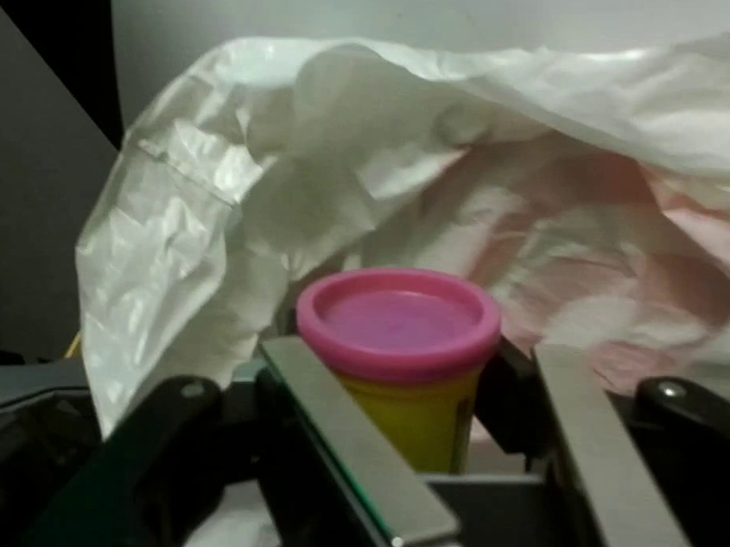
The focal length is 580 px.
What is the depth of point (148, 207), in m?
0.285
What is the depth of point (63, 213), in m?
2.647
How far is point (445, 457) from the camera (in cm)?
14.3
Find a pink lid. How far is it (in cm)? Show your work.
Pixel: (401, 326)
Edges: (298, 326), (500, 326)
Size in the image = 500 - 298 = 202 px
Real size ≈ 4.9 cm
Distance from the camera = focal length * real size / size in the image = 580 * 4.9 / 202 = 14.1 cm
